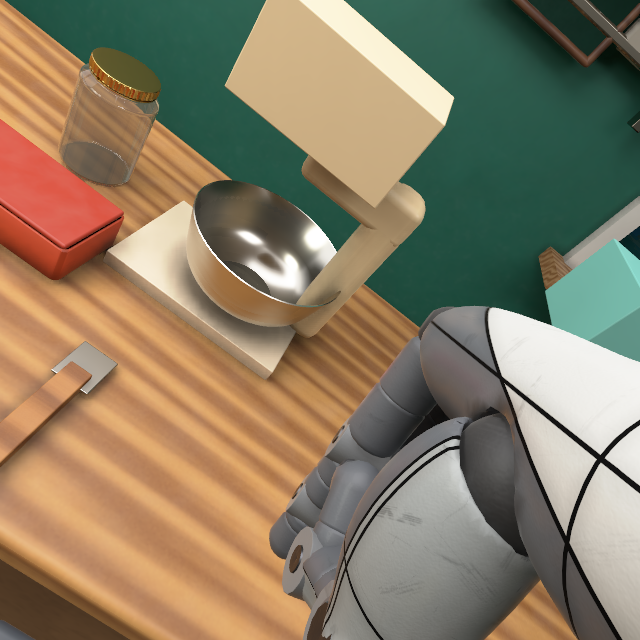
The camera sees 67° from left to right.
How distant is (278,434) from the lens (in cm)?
69.4

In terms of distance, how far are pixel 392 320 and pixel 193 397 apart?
54.7 cm

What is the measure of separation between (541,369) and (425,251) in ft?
8.038

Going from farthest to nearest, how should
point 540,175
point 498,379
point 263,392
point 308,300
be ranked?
1. point 540,175
2. point 308,300
3. point 263,392
4. point 498,379

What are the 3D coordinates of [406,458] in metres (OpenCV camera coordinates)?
(0.016, 0.026, 0.089)

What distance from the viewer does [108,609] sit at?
45.8 centimetres

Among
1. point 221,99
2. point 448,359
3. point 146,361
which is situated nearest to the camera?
point 448,359

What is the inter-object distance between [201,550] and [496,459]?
0.537 m

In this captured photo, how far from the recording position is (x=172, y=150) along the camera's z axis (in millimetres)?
991

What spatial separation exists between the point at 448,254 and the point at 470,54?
89.0cm

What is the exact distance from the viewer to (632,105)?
1.887 metres

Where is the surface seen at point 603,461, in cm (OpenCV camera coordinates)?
(3.6, 1.8, 6.1)

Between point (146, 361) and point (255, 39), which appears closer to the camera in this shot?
point (255, 39)

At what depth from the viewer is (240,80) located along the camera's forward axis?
53.1 cm

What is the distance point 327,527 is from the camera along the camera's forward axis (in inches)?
5.26

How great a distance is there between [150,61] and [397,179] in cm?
228.7

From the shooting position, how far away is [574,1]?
166.1 centimetres

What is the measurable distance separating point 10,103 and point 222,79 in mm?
1670

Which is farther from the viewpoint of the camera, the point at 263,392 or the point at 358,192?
the point at 263,392

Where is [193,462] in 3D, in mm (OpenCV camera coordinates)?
(-157, 177, 593)

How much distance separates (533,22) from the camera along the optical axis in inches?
72.23

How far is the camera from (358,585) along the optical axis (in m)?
0.088

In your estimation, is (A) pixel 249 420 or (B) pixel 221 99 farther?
(B) pixel 221 99
